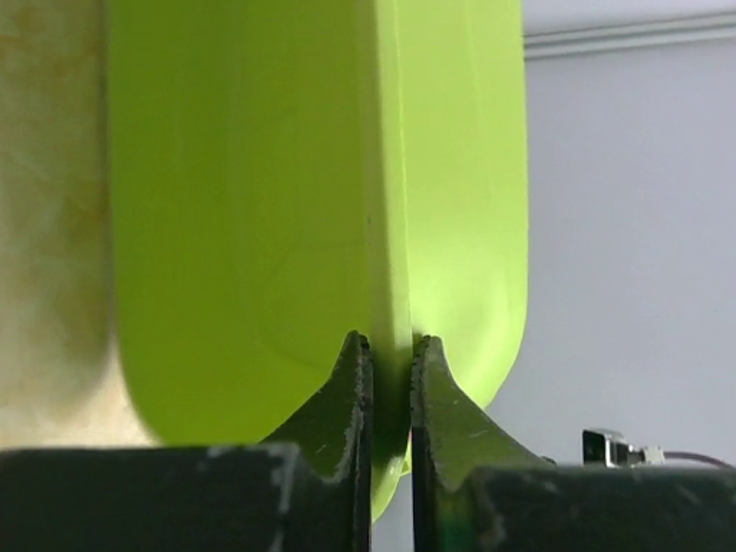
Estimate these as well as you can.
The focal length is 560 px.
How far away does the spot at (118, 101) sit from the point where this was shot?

It's roughly 26.9 centimetres from the lens.

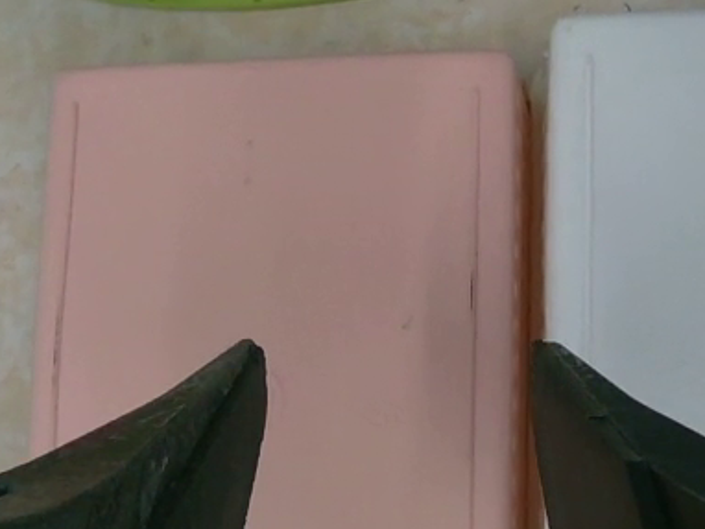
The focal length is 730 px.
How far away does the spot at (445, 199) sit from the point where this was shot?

It's roughly 26.0 centimetres from the lens.

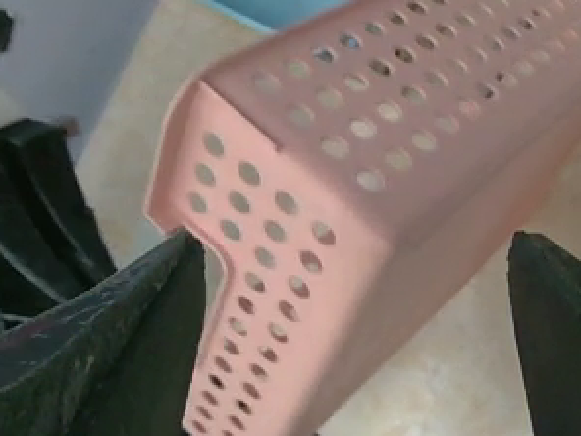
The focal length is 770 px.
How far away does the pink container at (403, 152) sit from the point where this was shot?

It's roughly 24.9 centimetres from the lens.

